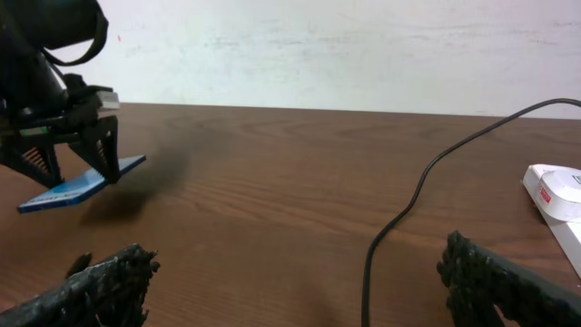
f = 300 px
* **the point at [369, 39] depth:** 53.1 centimetres
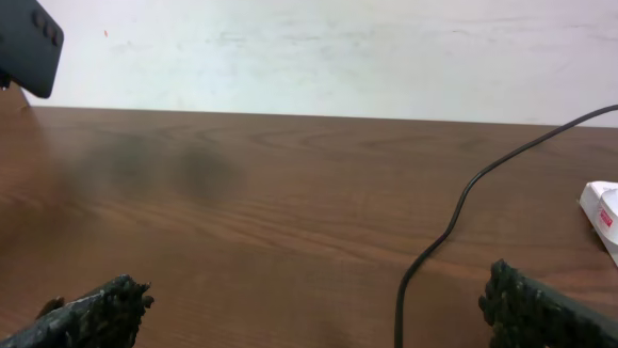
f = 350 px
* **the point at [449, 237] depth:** 34.7 centimetres
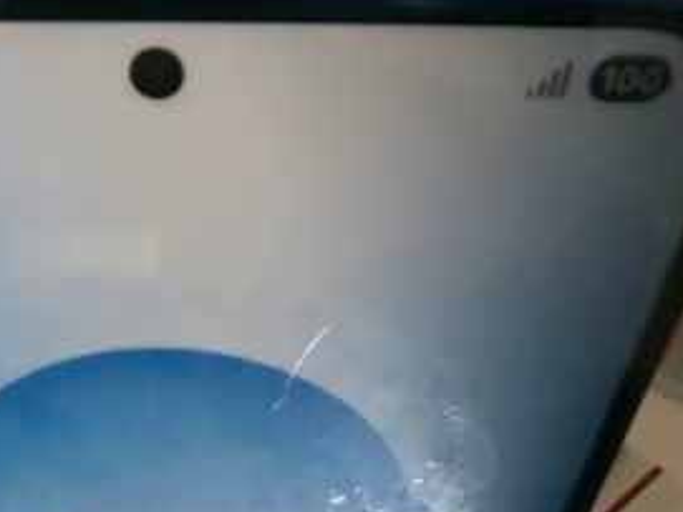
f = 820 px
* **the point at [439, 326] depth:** 6.3 centimetres
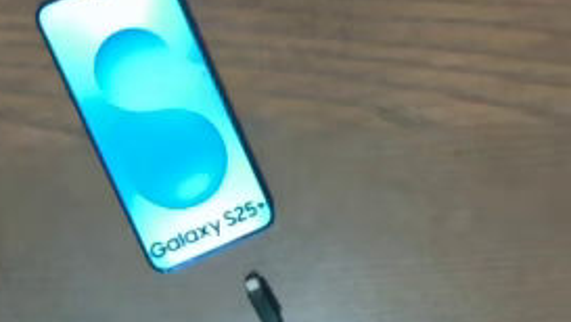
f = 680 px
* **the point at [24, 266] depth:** 38.2 centimetres
